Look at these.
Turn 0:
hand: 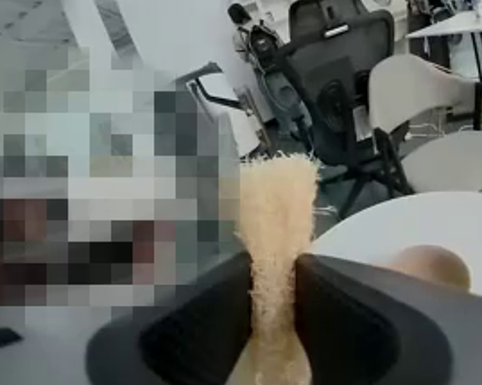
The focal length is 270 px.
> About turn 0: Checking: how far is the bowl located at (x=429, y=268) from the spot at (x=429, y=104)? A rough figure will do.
908 millimeters
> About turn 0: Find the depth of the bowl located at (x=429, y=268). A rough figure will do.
314 millimeters
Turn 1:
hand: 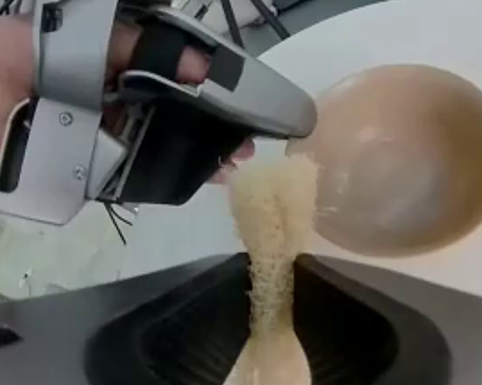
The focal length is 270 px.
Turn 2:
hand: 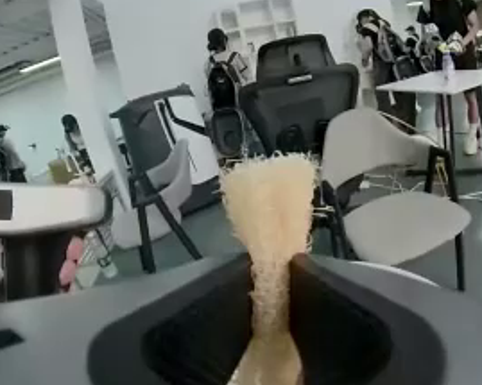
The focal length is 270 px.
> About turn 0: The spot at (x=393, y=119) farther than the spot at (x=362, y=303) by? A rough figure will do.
858 millimeters
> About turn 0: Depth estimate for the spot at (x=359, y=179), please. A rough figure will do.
1416 millimeters
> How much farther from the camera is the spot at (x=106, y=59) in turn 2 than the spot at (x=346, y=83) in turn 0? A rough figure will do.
2460 millimeters
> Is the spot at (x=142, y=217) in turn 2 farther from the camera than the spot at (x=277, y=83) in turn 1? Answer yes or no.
Yes
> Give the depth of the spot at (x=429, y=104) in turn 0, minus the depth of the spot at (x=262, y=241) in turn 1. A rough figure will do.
796 millimeters
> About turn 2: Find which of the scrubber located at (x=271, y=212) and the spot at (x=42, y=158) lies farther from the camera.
The spot at (x=42, y=158)
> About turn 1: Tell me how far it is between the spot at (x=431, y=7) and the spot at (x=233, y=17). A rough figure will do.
973 millimeters
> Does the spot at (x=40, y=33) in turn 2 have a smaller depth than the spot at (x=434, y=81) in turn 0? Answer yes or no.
No
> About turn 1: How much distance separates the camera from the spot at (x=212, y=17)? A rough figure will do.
1149 millimeters
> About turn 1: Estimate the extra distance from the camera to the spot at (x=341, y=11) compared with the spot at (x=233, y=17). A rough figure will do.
395 millimeters
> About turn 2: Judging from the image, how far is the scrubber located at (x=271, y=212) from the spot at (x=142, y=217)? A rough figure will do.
1250 millimeters
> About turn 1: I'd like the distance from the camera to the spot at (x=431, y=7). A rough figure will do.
196 millimeters
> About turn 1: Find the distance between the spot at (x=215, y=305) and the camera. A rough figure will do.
92 millimeters
